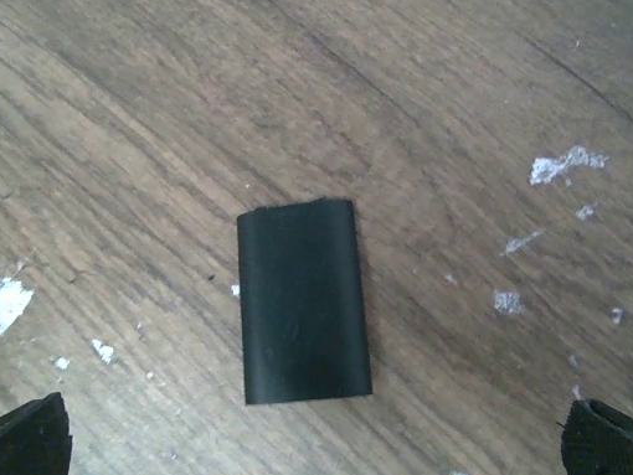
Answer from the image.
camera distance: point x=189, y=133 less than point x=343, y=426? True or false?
false
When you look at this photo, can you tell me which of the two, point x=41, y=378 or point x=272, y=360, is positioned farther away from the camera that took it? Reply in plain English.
Probably point x=41, y=378.
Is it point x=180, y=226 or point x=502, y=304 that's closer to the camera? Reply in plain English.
Point x=502, y=304 is closer to the camera.
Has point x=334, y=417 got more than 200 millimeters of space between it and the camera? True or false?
false
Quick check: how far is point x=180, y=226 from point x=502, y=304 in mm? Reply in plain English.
Close to 110 millimeters.
